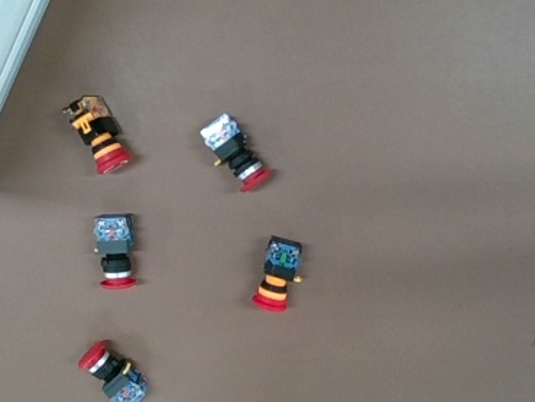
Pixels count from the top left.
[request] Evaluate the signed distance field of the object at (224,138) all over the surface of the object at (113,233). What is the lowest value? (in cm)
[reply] 10.6
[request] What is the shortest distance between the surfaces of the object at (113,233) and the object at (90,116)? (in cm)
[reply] 4.5
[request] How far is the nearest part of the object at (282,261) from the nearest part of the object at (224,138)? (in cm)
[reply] 5.4
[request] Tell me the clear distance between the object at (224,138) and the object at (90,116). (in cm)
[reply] 7.7
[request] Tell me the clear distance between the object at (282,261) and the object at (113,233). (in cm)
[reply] 12.8
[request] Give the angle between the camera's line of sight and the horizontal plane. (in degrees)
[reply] 81
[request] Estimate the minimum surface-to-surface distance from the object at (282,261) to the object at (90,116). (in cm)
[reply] 16.6
